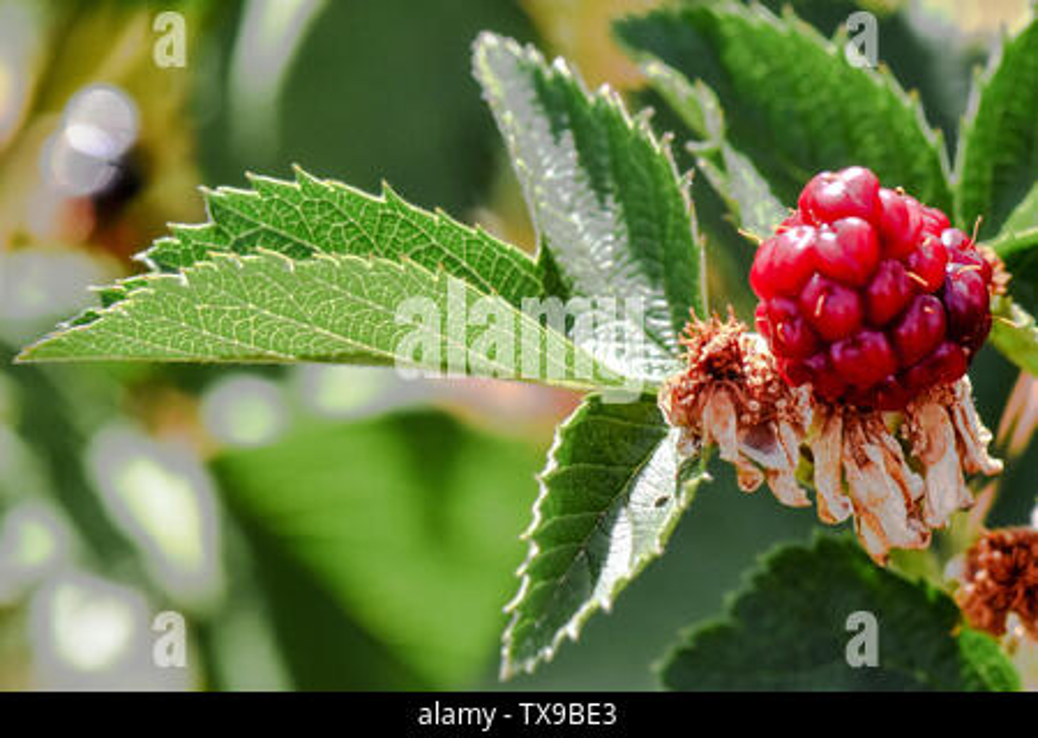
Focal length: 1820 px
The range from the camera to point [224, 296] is 128 mm.
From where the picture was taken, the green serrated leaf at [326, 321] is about 129 mm away.
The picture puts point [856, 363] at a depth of 123 mm.
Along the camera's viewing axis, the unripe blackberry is 124 mm out.
